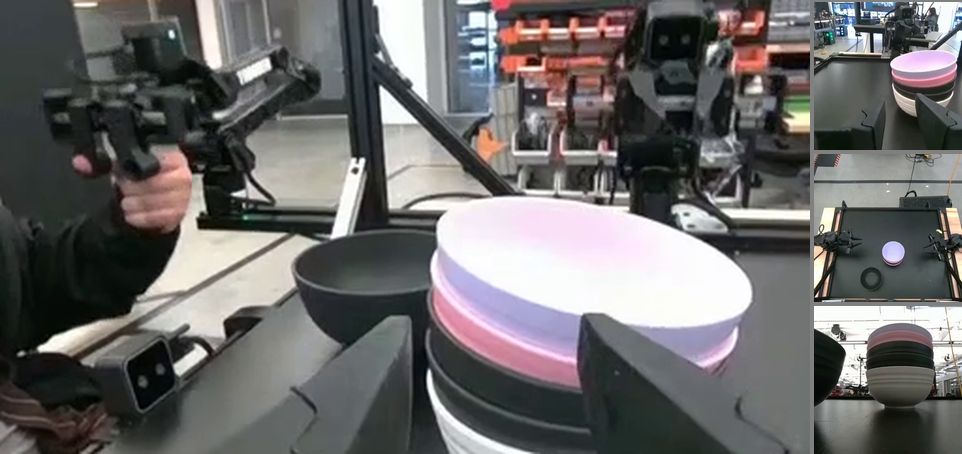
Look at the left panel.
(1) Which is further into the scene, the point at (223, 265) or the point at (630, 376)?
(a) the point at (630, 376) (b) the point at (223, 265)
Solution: (b)
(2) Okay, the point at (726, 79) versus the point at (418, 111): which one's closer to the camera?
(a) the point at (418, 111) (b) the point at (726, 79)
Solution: (b)
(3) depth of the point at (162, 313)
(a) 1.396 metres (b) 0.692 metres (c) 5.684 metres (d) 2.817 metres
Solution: (d)
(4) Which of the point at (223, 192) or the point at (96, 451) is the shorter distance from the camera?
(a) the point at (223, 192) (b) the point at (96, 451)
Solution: (b)
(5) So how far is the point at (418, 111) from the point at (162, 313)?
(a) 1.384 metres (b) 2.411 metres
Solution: (b)
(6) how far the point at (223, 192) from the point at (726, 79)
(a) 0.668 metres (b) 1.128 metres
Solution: (a)
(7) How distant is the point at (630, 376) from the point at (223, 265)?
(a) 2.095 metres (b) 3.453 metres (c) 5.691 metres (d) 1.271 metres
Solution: (b)
